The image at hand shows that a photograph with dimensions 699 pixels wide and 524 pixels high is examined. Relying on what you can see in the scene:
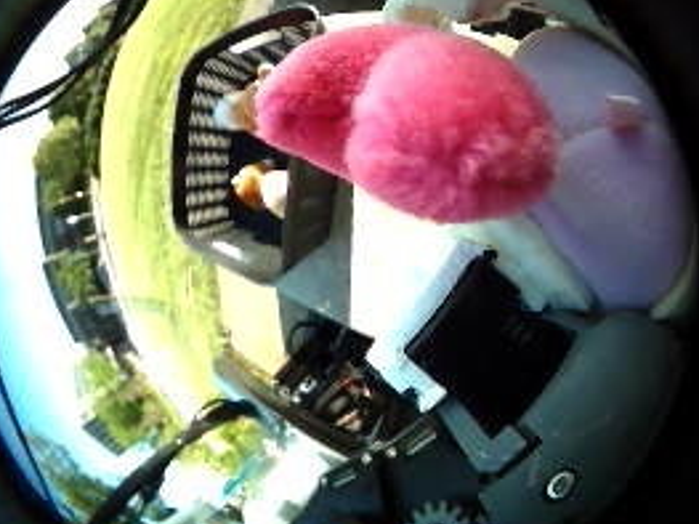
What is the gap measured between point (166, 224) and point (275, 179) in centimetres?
240.9

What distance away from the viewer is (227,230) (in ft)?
1.25

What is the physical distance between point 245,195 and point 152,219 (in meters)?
2.86

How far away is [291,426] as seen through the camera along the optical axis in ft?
1.05

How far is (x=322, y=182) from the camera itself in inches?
10.47

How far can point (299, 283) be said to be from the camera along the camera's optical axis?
433mm

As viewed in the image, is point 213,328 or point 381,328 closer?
point 381,328

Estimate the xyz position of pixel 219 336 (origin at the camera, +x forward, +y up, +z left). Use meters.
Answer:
(1.917, -0.857, 1.458)

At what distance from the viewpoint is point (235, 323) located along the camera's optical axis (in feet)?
5.41

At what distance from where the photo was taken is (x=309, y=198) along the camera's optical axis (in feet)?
0.80

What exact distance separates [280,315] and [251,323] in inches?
16.65

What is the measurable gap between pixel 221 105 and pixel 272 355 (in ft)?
5.82

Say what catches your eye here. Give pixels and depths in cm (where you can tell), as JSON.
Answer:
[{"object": "plush toy", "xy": [437, 121]}, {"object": "dark slatted basket", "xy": [216, 147], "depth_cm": 32.9}]

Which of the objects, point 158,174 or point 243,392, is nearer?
point 243,392

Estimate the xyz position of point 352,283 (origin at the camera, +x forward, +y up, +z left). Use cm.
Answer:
(37.8, -4.0, -0.5)

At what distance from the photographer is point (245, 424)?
1384 millimetres

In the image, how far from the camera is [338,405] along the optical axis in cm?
52.6
